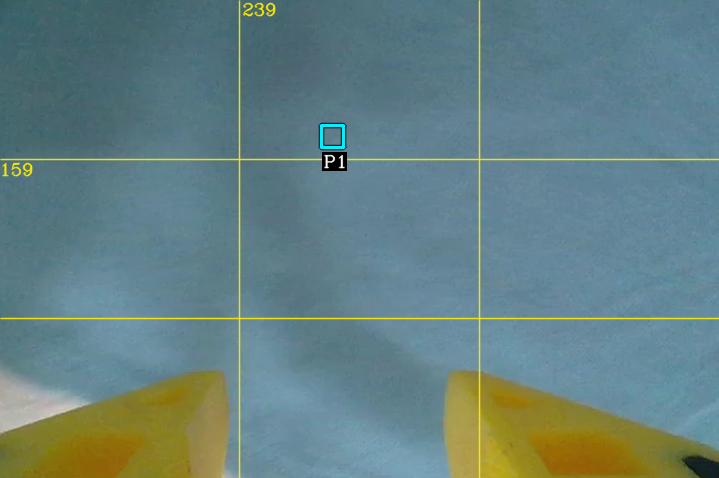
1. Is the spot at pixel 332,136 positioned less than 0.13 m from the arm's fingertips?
Yes.
